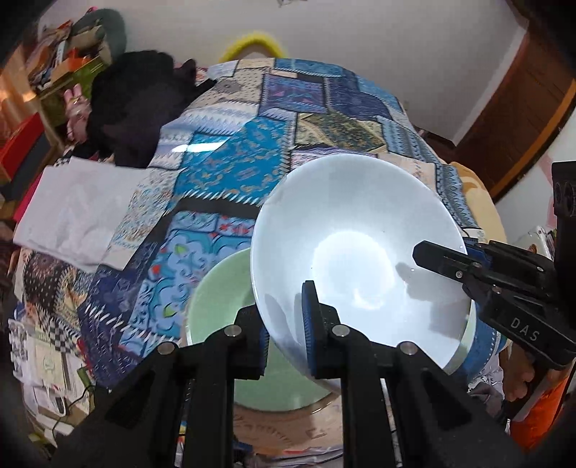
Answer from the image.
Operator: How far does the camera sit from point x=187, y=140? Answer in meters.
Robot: Close to 0.444 m.
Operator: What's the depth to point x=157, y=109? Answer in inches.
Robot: Point x=157, y=109 sits about 16.3 in away.
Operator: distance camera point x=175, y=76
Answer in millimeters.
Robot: Depth: 489 mm.
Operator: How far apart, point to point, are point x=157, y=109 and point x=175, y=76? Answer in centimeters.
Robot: Looks like 19.3 cm.
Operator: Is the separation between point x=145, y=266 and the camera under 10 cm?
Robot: no
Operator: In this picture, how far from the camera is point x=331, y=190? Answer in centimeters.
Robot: Roughly 13.9 cm from the viewpoint.
